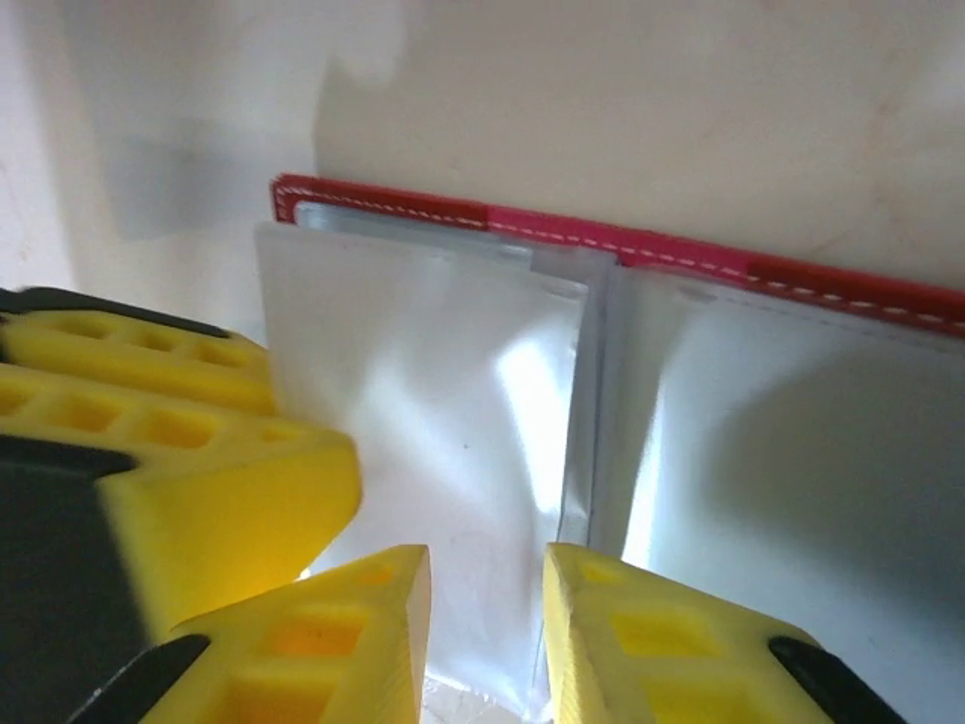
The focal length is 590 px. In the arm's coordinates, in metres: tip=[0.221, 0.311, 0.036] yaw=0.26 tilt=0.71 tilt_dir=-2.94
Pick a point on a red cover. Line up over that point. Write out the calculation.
Red cover: at (879, 297)
Spot straight below the gripper: (537, 532)
Offset right in the image ≈ 0.039 m
Offset up in the image ≈ 0.050 m
Image right, in the arm's axes = (cos(yaw), sin(yaw)) = (cos(0.26), sin(0.26)) = (0.966, 0.257)
Image up, in the arm's axes = (-sin(yaw), cos(yaw)) = (-0.257, 0.966)
Move = offset right · image right + offset up · image up = 0.039 · (0.966, 0.257) + 0.050 · (-0.257, 0.966) = (0.025, 0.058) m
New position = tip + move = (0.221, 0.311) + (0.025, 0.058) = (0.246, 0.369) m
Distance to move = √(0.025² + 0.058²) = 0.063 m
Lined up already (within 0.02 m)? 0.063 ≥ 0.02, so no
